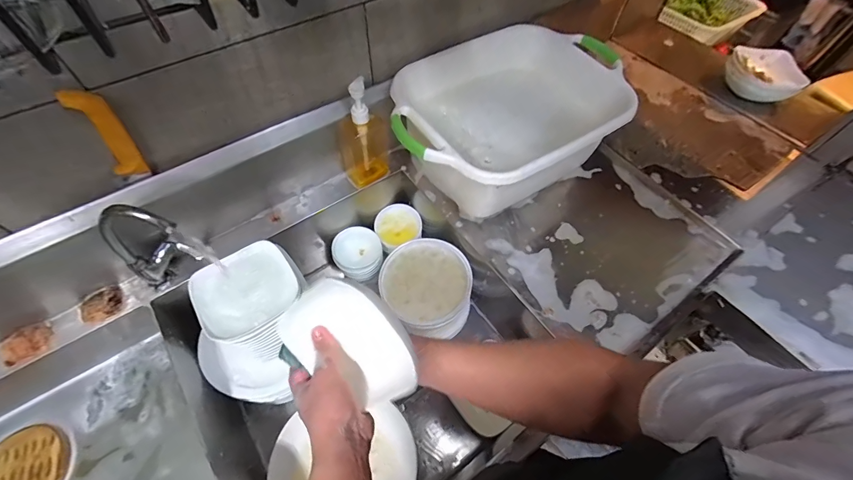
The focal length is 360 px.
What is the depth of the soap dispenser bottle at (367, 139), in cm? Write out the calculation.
Endpoints: (355, 78), (370, 184)
True size: about 20.8 cm
Apparent size = sqrt((370 - 355)^2 + (184 - 78)^2) = 107 px
Distance = focal length * true size / apparent size = 360 * 20.8 / 107 = 70.0 cm
